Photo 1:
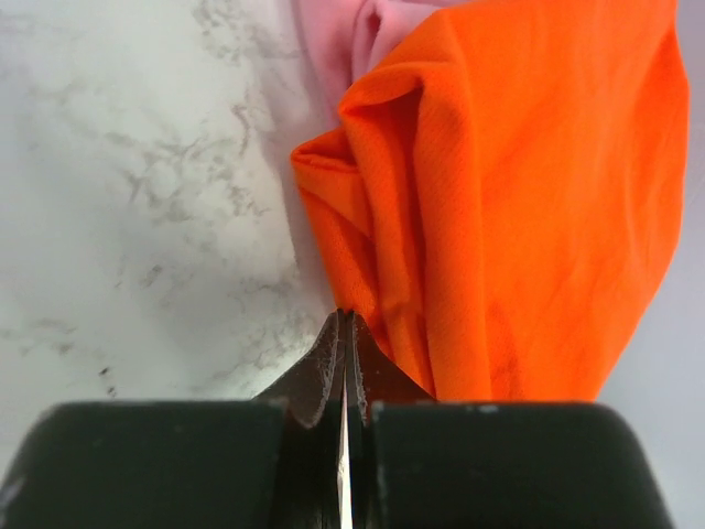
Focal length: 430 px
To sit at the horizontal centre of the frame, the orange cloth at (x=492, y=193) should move left.
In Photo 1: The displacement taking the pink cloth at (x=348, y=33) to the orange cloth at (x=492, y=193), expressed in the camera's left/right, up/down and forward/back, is 5 centimeters to the right, 4 centimeters down and 3 centimeters forward.
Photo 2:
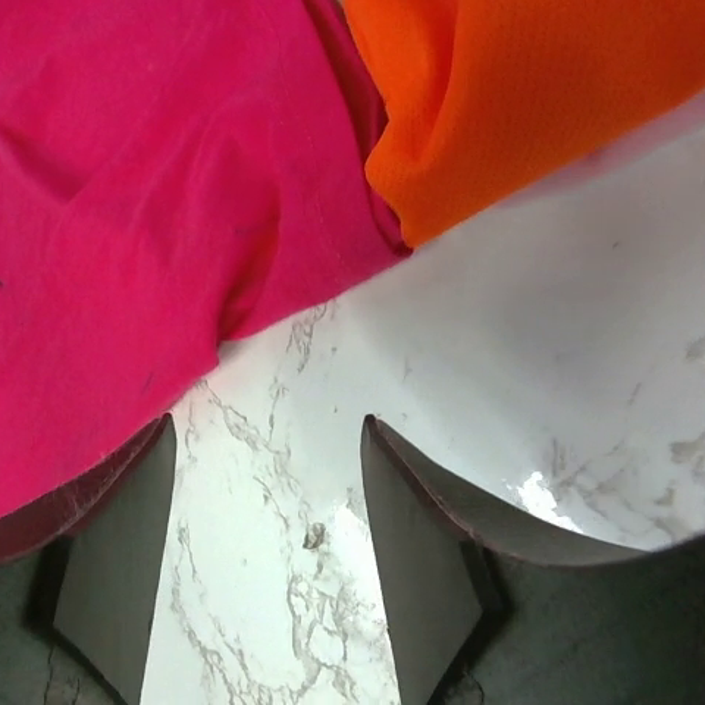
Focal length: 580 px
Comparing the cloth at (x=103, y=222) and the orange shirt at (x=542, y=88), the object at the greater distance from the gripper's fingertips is the cloth.
